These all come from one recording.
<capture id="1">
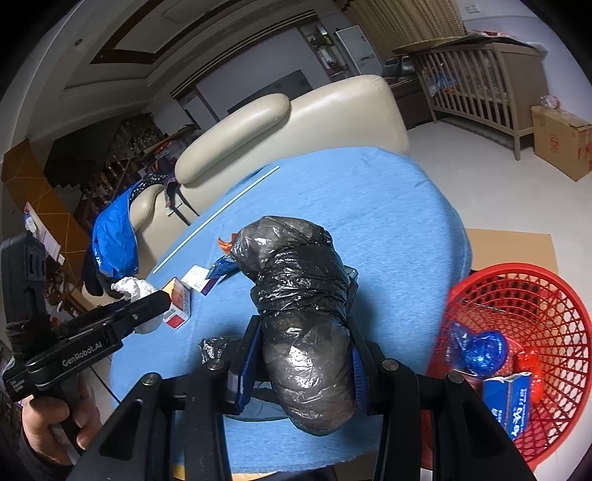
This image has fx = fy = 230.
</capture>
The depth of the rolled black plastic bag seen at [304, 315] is 9.7cm.
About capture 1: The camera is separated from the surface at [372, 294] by 22.0cm.
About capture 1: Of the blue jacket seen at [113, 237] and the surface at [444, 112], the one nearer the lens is the blue jacket seen at [113, 237].
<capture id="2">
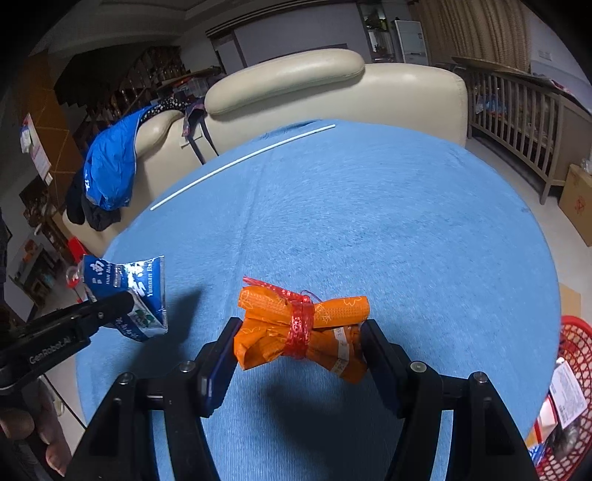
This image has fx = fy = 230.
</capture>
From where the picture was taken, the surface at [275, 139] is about 59.4cm away.
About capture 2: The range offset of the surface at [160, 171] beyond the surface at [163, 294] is 58.2cm.
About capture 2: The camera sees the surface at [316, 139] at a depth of 51.2cm.
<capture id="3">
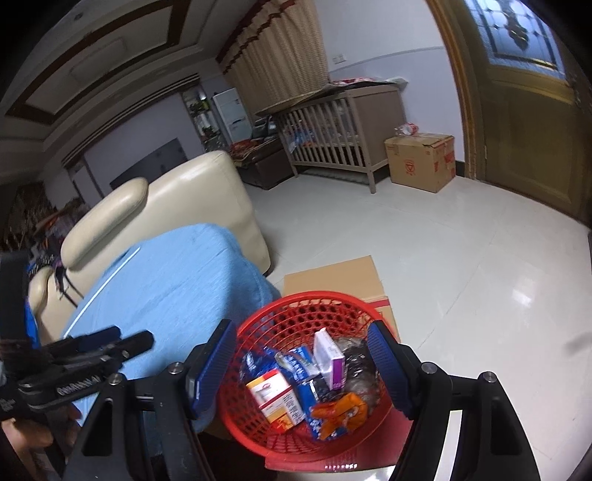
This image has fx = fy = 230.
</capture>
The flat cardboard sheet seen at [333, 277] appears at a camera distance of 52.4cm.
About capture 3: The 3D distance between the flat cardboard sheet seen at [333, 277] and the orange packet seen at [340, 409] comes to 33.9cm.
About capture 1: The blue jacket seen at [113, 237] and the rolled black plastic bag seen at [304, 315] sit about 115.9cm from each other.
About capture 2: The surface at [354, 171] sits 35.4cm from the camera.
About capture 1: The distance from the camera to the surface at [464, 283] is 21.0cm.
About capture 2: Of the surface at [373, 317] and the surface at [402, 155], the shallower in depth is the surface at [373, 317].
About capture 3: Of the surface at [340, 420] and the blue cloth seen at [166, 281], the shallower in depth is the surface at [340, 420].
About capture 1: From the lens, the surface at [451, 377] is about 6.1cm away.
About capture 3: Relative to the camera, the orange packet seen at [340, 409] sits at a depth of 21.0cm.
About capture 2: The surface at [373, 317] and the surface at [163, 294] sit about 19.0cm from each other.
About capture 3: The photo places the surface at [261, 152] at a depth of 242.6cm.
